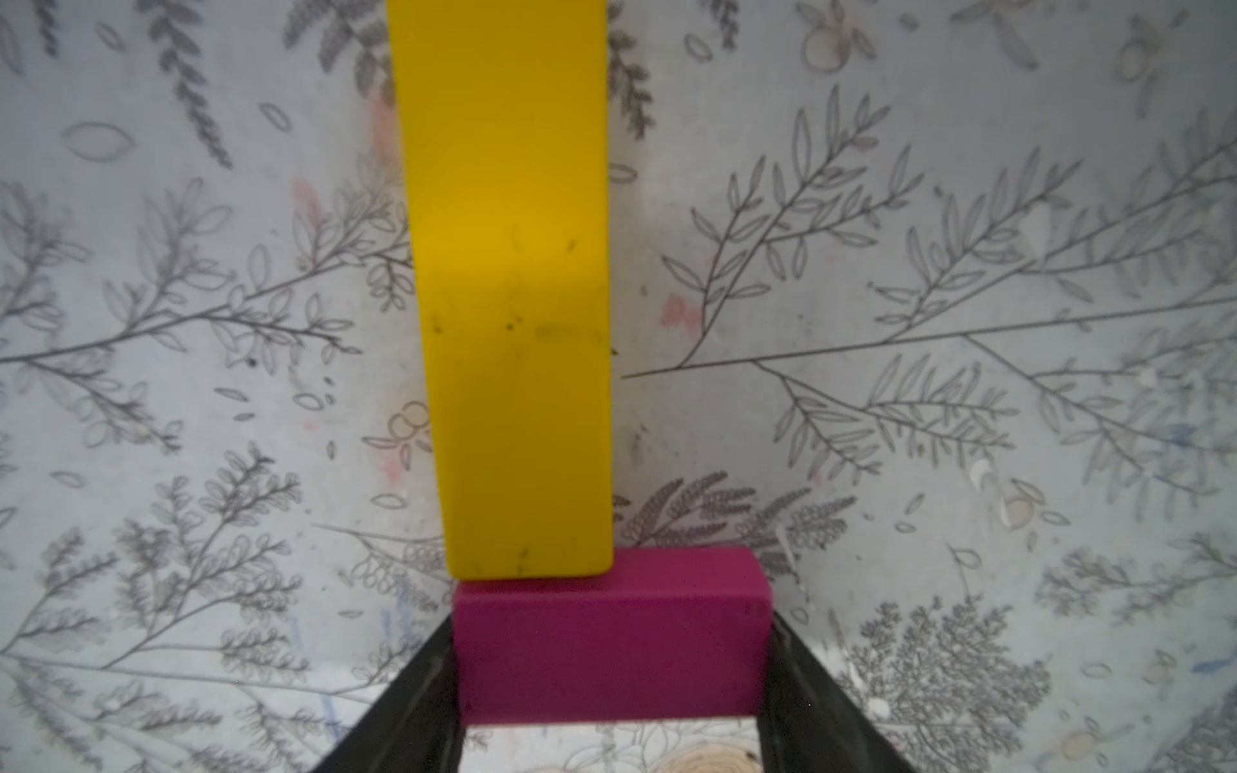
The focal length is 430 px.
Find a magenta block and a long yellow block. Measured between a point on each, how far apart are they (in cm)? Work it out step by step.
Magenta block: at (642, 642), depth: about 8.2 cm
Long yellow block: at (500, 66), depth: about 5.9 cm
Difference in the image plane: about 8.9 cm
Depth difference = 8.2 - 5.9 = 2.3 cm
Total distance = sqrt(difference in the image plane^2 + depth difference^2) = sqrt(8.9^2 + 2.3^2) = 9.2 cm
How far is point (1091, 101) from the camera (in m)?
0.078
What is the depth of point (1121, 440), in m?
0.094
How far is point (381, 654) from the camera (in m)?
0.097
